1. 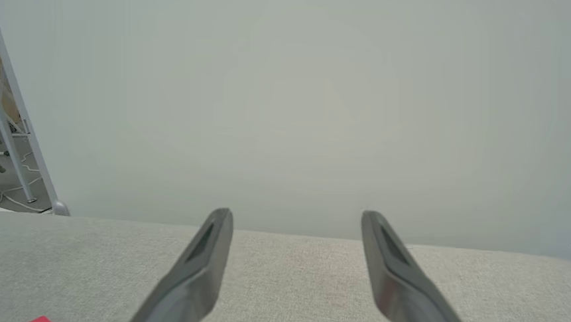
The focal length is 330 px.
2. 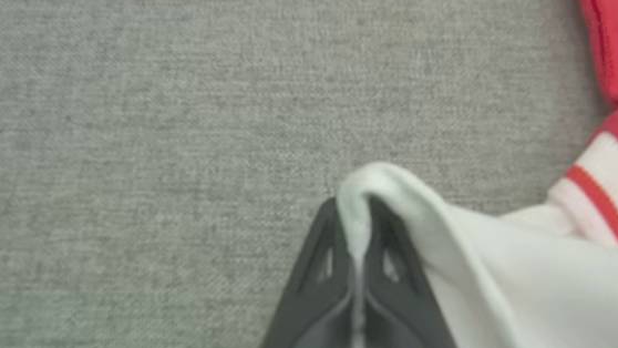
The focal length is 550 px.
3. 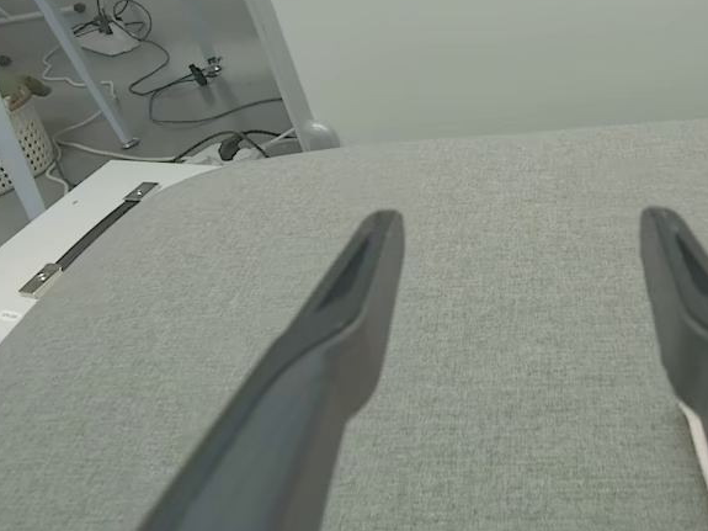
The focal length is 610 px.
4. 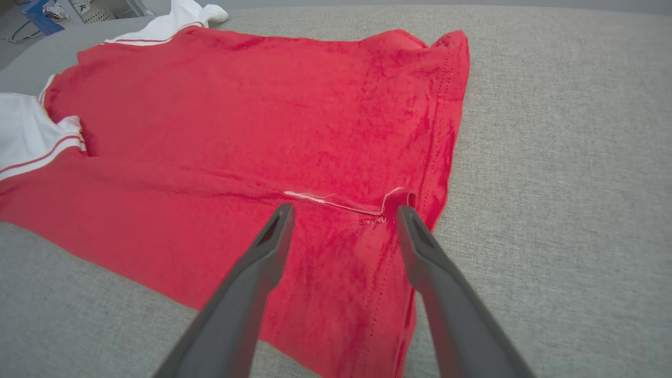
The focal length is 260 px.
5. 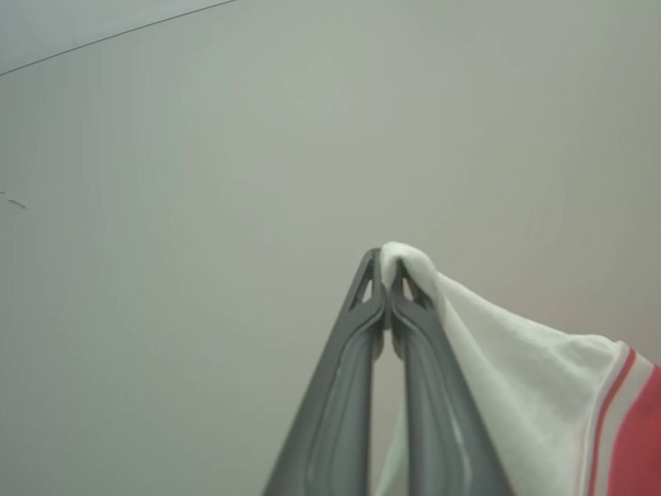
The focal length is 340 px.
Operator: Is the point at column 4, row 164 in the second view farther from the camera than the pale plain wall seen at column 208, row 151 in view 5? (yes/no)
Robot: no
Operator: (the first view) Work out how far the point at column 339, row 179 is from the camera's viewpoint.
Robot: 61.8 cm
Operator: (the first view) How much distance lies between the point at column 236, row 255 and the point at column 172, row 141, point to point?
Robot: 36.4 cm
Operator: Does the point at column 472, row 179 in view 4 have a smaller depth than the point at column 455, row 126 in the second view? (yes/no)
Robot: no
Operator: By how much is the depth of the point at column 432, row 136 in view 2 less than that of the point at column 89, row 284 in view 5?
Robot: 37.7 cm
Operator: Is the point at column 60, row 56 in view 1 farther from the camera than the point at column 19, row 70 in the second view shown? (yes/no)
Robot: yes
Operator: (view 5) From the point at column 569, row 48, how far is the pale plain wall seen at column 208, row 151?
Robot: 53.1 cm
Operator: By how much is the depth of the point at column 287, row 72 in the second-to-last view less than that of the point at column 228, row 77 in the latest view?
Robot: 27.1 cm
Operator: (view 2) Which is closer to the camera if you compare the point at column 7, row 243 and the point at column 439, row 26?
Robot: the point at column 7, row 243
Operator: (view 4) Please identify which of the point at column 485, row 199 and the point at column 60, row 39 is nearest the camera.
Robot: the point at column 485, row 199
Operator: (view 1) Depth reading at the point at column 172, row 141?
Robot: 67.9 cm
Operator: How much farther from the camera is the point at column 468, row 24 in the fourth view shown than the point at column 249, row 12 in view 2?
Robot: 10.5 cm
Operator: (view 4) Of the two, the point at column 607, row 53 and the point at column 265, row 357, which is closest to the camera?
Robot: the point at column 265, row 357
